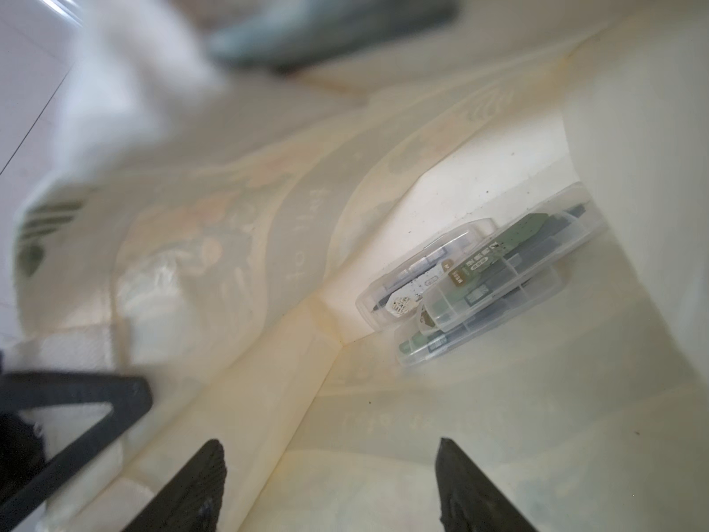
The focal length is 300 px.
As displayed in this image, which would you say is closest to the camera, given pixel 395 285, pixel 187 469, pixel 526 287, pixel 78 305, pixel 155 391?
pixel 187 469

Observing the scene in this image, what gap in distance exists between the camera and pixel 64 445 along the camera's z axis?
0.121 m

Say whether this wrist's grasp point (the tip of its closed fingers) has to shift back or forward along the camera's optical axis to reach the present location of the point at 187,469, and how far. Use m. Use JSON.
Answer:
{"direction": "back", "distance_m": 0.021}

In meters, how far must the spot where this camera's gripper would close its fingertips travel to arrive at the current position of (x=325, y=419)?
0.202

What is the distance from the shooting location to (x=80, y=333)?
0.375 feet

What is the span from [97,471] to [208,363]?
6.5 centimetres

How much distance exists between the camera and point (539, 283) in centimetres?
25.2

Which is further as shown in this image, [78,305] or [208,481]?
[78,305]

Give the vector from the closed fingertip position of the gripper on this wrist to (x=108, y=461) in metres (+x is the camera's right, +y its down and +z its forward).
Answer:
(-0.109, 0.033, 0.035)

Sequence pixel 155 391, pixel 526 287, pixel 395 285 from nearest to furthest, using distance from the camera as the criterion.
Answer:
pixel 155 391, pixel 526 287, pixel 395 285

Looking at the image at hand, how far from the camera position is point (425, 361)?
0.937ft

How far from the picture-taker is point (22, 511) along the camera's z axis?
11.1cm

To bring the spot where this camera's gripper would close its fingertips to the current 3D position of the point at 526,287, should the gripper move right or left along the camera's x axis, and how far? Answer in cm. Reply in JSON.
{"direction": "right", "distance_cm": 14.7}

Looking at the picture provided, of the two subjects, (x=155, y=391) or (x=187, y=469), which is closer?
(x=187, y=469)

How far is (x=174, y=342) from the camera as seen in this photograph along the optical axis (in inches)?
5.49

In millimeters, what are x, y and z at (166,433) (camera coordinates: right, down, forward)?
(-105, 87, 153)

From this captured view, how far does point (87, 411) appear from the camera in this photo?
121 mm

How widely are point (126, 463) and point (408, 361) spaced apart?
23.1cm

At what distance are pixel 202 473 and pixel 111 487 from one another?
110mm

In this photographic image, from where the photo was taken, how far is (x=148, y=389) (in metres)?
0.130

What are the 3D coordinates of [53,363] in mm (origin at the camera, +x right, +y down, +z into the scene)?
(-127, 38, 112)

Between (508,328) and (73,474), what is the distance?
0.285 meters

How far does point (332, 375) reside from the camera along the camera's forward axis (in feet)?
1.073

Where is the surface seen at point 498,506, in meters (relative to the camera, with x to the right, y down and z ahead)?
(0.031, 0.049, 0.067)

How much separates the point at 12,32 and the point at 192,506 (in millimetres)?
771

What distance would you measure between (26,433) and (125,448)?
0.042 metres

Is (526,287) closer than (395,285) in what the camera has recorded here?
Yes
